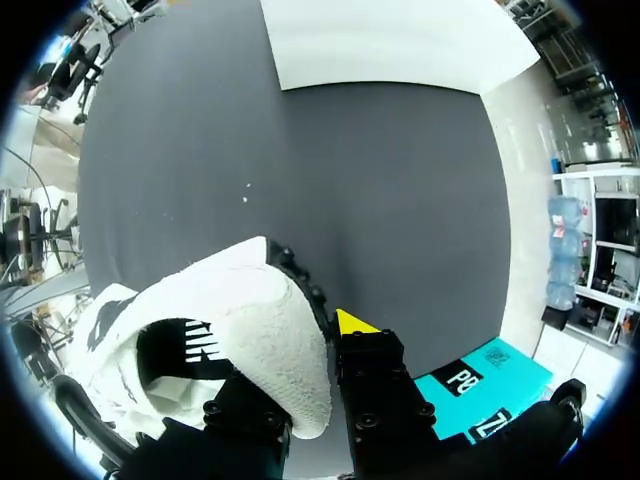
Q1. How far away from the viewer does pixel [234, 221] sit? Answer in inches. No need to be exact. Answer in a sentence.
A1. The camera is 8 inches from pixel [234, 221].

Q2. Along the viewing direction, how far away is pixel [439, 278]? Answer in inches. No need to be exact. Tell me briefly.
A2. Looks like 9 inches.

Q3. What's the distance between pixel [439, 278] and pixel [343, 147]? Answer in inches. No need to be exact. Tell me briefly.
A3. About 7 inches.

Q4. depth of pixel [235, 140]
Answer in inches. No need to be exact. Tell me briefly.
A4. Approximately 8 inches.

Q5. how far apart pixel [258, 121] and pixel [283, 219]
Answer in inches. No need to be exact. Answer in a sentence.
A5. It comes to 4 inches.

